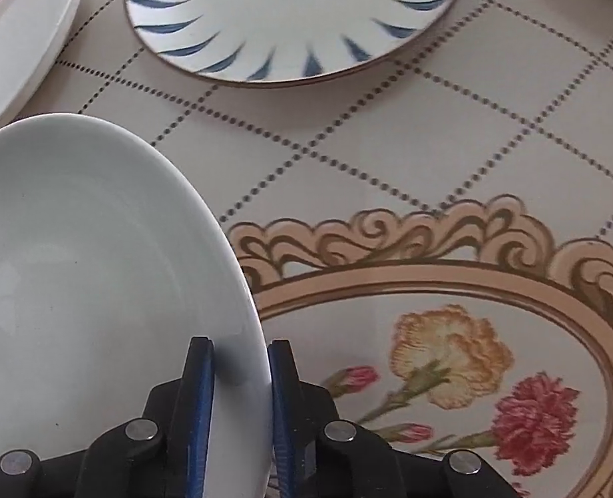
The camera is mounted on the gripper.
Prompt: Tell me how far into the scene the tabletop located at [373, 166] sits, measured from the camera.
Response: 18.3 cm

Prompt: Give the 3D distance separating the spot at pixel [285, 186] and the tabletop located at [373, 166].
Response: 4.2 cm

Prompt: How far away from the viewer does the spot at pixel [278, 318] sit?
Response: 18.8 cm

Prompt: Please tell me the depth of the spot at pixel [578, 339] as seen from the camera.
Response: 16.1 cm

